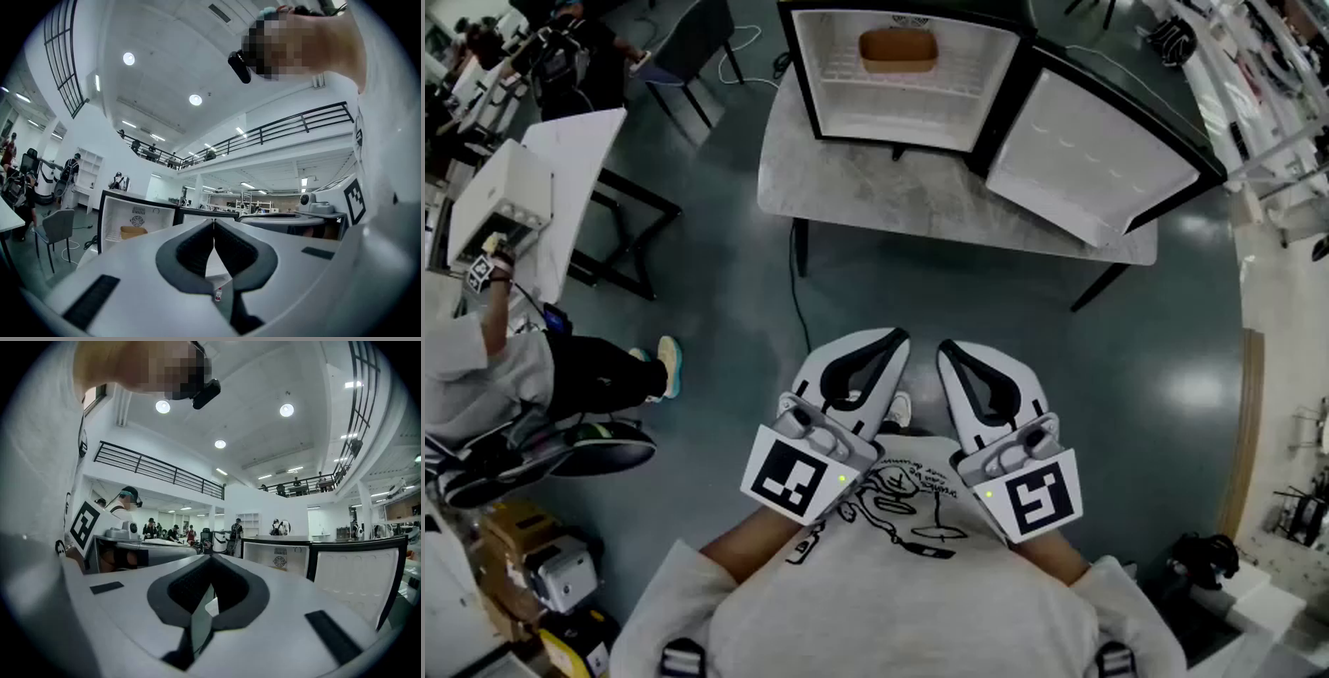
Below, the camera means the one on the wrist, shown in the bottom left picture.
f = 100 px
Query: From this vantage point, how far off is the fridge seen at <280, 556>? Spell it out.
Result: fifty-nine centimetres
Query: Estimate the camera's range to the spot at pixel <161, 460>. Spell it out.
Result: three hundred sixty-five centimetres
Query: how far between the fridge seen at <280, 556> and the spot at pixel <168, 485>
Spell it out.
Result: four hundred fourteen centimetres
Query: Of the two, the spot at pixel <232, 427> and the spot at pixel <228, 504>, which is closest to the camera?
Result: the spot at pixel <232, 427>
Query: Calculate the distance from the spot at pixel <213, 469> to the spot at pixel <228, 504>. Spell it out.
Result: two hundred thirty-five centimetres
Query: Between the spot at pixel <213, 469> and the spot at pixel <159, 495>, which is at greater depth?
Result: the spot at pixel <213, 469>
